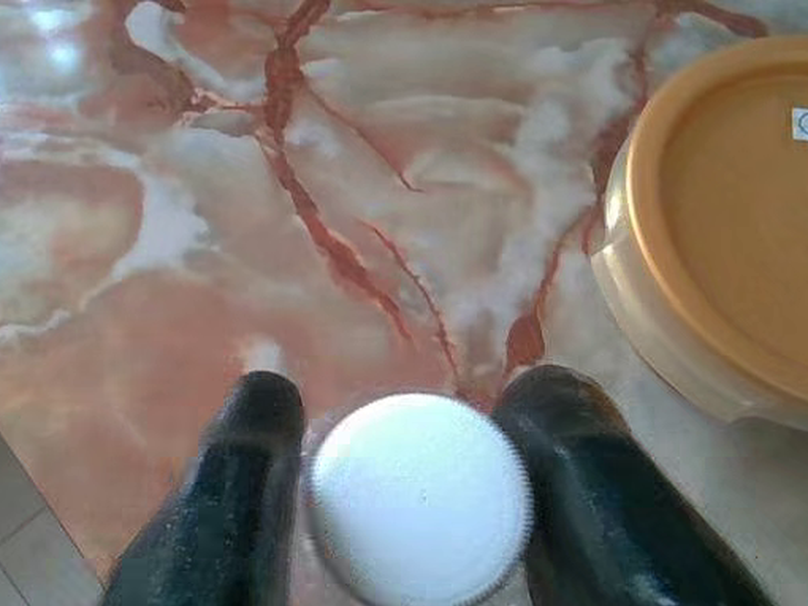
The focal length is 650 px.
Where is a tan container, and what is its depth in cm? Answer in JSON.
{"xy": [724, 268], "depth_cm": 18.2}
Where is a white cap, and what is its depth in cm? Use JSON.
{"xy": [419, 484], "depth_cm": 8.1}
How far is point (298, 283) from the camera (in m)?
0.235
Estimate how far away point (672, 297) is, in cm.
17.5
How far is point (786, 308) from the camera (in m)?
0.180
